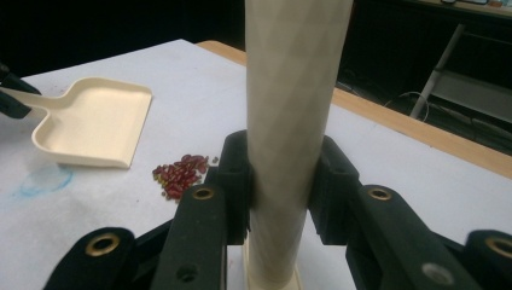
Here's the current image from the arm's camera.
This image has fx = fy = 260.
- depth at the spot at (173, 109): 41 cm
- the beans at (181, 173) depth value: 30 cm
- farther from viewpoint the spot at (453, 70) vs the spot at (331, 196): The spot at (453, 70)
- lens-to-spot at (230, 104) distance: 43 cm
